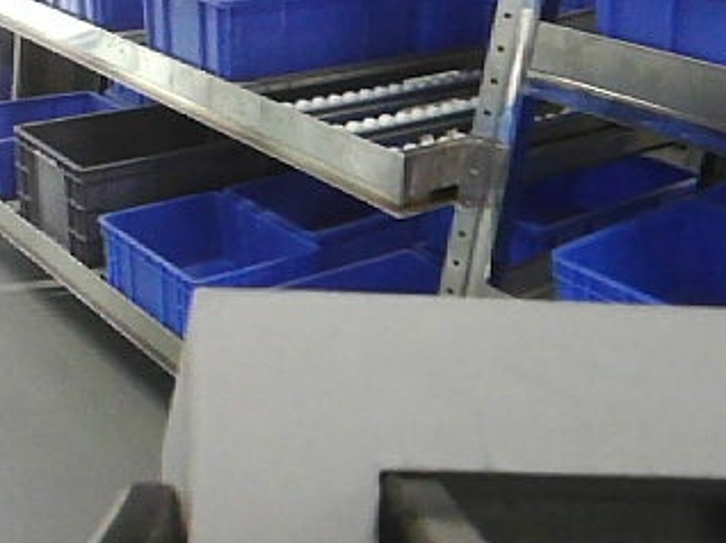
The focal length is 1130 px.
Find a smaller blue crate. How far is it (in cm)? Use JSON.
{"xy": [211, 240], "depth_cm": 258.8}
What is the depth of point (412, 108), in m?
2.018
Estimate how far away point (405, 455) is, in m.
0.124
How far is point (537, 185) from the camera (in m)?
1.910
